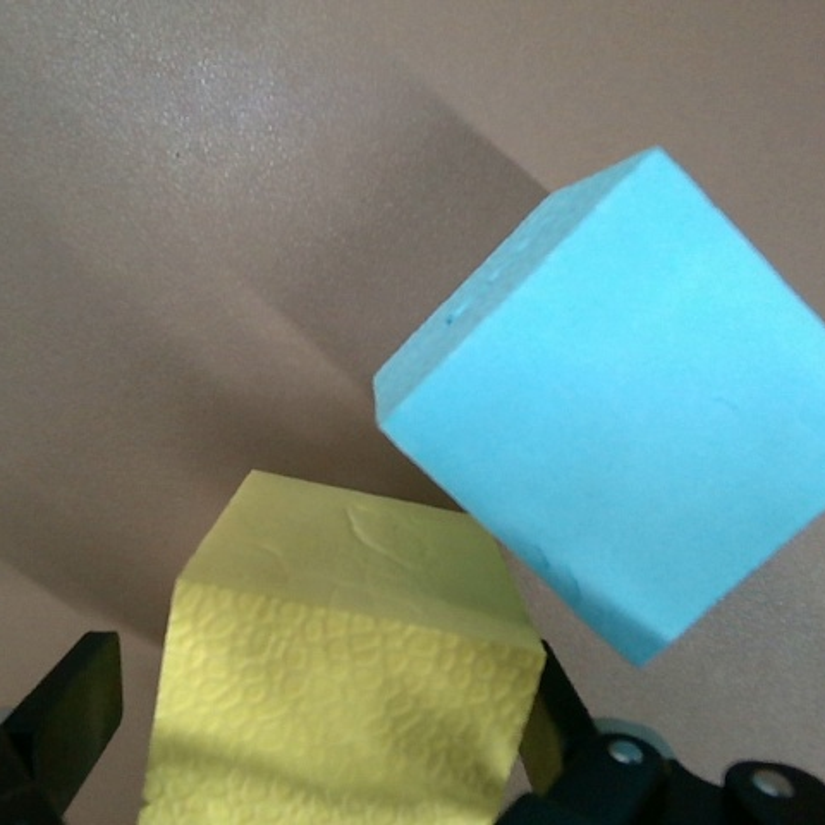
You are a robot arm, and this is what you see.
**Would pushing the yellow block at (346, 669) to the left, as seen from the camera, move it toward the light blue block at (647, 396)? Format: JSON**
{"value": "no"}

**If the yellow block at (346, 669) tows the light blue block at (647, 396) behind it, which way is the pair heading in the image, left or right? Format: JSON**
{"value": "left"}

